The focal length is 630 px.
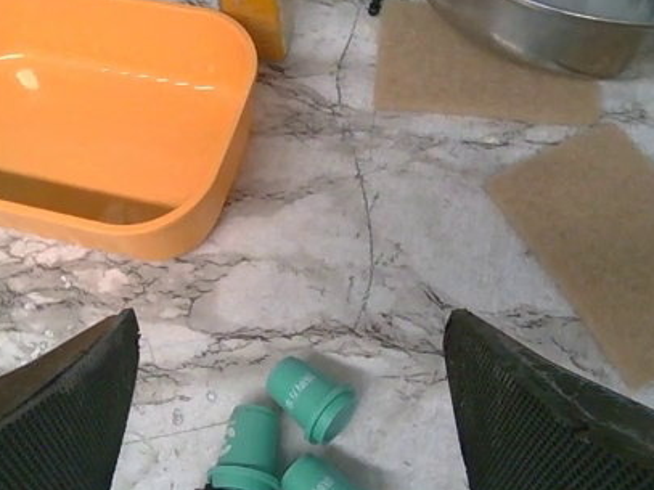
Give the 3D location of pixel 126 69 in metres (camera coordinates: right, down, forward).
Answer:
(-0.144, -0.125, 0.447)

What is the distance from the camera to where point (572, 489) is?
0.08 meters

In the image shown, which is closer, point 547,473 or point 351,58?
point 547,473

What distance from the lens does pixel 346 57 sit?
1.508 ft

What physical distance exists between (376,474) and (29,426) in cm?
26.9

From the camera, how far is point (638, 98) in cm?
43.6

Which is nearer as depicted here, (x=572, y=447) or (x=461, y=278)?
(x=572, y=447)

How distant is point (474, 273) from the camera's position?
1.253 ft

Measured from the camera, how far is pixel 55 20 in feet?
1.40

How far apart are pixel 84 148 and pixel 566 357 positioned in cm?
33.3

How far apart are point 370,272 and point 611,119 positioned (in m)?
0.20

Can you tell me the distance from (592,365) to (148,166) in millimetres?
299

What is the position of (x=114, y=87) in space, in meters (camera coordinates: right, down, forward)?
(-0.152, -0.112, 0.446)

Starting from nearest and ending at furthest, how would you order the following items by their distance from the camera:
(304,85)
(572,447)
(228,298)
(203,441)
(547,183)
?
(572,447) → (203,441) → (228,298) → (547,183) → (304,85)

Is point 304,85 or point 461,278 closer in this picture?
point 461,278

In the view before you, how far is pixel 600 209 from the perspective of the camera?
39.5 cm

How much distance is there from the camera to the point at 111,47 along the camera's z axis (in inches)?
17.15

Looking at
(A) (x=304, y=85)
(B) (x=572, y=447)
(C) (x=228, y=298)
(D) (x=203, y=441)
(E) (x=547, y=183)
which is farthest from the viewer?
(A) (x=304, y=85)

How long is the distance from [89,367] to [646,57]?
37.5 cm

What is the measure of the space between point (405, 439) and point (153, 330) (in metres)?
0.16

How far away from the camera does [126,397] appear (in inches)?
5.58

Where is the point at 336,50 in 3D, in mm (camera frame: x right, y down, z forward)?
(7, -142, 462)

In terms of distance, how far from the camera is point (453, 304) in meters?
0.37
